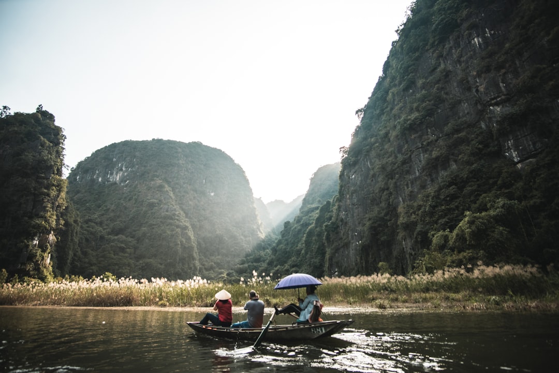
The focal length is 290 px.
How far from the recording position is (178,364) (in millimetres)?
5633

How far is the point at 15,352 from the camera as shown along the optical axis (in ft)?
21.3

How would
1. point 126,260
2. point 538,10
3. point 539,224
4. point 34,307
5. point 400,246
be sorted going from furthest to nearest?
point 126,260
point 400,246
point 538,10
point 539,224
point 34,307

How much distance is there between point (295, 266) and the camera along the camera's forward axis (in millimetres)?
65500

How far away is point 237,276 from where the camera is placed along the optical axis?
7225cm

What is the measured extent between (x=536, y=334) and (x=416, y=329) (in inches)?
99.1

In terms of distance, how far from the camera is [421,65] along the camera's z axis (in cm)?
4200

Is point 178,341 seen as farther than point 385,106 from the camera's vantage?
No

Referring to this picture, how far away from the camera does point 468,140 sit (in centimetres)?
2991

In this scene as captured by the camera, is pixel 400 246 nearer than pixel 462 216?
No

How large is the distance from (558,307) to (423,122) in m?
30.8

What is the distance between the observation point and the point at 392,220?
1491 inches

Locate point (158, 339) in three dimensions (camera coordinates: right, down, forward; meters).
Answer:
(-3.38, 4.24, 8.16)

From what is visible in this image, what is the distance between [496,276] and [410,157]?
26950 mm

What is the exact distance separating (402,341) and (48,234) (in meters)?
52.5

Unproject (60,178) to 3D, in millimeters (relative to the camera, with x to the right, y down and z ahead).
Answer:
(-35580, -1221, 47719)

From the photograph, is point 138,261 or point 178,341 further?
point 138,261

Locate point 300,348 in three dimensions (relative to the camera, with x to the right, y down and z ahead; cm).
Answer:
(49, 376, 680)

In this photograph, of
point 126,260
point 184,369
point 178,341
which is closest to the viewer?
point 184,369

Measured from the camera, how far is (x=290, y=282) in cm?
838

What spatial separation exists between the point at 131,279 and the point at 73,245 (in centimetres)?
4704

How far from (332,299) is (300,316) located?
10720 mm

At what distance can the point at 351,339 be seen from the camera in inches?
286
